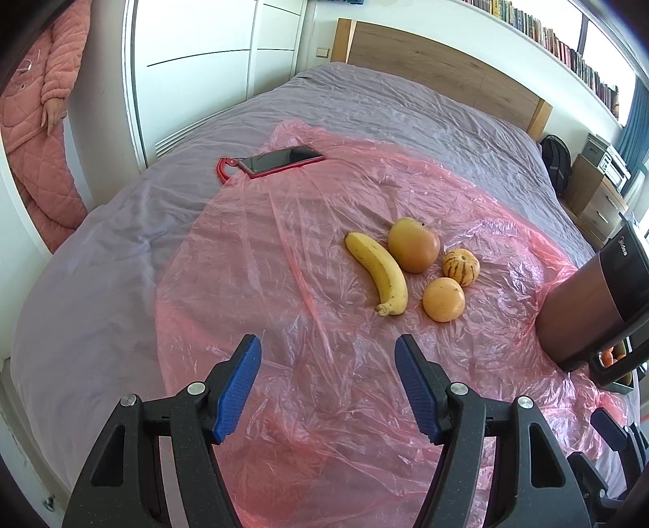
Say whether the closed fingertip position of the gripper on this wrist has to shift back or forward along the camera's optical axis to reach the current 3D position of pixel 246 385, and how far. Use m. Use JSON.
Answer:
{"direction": "back", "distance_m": 0.042}

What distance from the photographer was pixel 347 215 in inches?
13.14

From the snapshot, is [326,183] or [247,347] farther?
[326,183]

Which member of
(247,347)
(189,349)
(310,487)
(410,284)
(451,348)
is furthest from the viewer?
(410,284)

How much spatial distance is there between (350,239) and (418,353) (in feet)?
0.715

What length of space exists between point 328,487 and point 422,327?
0.611 ft

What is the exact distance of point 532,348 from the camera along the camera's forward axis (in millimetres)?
250

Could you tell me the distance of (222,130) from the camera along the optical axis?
0.485 meters

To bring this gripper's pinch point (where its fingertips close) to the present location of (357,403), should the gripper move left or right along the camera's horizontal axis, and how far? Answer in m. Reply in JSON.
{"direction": "right", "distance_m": 0.027}

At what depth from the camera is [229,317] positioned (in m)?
0.223

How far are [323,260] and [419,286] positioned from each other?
4.81 inches

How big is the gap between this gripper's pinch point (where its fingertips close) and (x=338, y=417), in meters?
0.095

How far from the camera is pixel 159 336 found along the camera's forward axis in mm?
185

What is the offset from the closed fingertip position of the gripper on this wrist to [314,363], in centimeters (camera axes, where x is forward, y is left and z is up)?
(8.0, 0.9, -4.4)

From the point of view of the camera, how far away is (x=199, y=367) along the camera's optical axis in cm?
18.0

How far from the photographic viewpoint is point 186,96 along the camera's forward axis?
0.638 metres

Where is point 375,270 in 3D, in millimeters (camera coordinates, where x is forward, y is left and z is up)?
(281, -57, 5)

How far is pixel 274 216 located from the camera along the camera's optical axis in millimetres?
308

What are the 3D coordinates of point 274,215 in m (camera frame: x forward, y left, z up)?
(0.307, 0.064, 0.075)

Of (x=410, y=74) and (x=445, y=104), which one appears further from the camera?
(x=410, y=74)

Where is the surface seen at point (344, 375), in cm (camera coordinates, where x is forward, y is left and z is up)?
(20.6, -1.7, -8.9)

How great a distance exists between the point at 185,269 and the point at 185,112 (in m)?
0.828

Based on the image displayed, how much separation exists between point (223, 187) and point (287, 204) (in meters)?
0.110

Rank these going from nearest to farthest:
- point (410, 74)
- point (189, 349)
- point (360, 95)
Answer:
1. point (189, 349)
2. point (360, 95)
3. point (410, 74)

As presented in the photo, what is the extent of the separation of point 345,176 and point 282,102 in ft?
1.597

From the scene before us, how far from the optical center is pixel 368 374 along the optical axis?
0.209m

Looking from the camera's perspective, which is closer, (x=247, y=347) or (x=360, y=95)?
(x=247, y=347)
